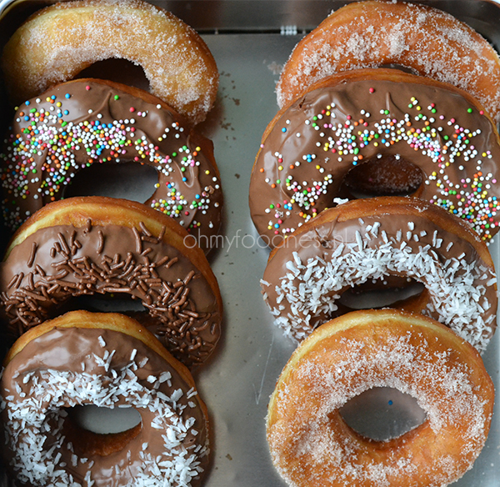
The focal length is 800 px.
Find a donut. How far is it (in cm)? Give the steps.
Position in the image: (383, 258)
Edges: (267, 265), (493, 270)
Size in the image = √((493 - 267)² + (270 - 265)²) = 226 px
Physical size ≈ 8.8 cm
Depth = focal length · physical size / size in the image = 800 · 8.8 / 226 = 31.2 cm
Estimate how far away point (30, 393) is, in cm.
30.9
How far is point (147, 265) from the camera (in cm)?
30.8
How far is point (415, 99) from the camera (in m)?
0.314
